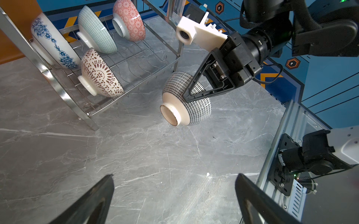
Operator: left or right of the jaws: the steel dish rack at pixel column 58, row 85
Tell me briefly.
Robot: From what I can see, left.
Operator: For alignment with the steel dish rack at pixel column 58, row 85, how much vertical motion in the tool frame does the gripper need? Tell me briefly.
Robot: About 27 millimetres up.
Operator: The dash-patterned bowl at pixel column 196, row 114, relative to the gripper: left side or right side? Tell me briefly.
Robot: Easy: right.
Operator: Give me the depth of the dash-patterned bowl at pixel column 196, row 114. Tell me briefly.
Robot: Around 226 millimetres.
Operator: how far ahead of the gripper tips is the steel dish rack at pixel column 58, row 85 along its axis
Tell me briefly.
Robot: Still 145 millimetres.
